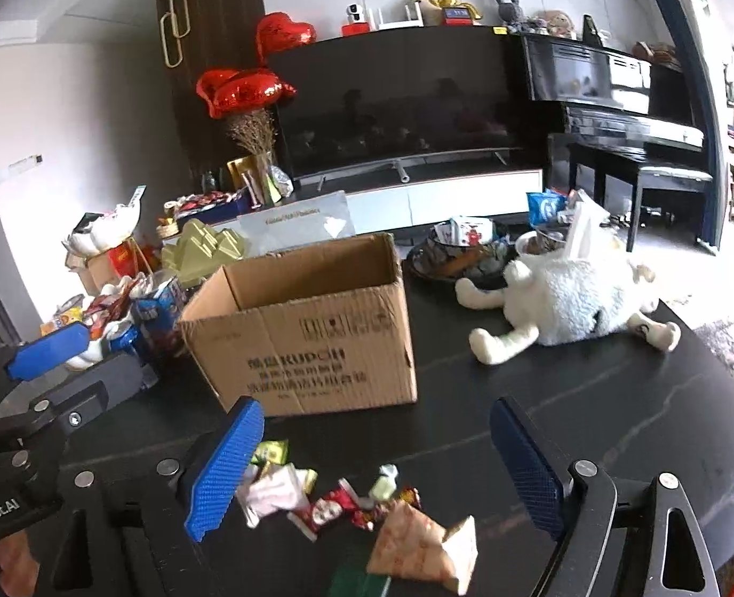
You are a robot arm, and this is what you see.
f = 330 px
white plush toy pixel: (569, 302)
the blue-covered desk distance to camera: No blue-covered desk in view.
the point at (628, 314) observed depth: 34 centimeters.
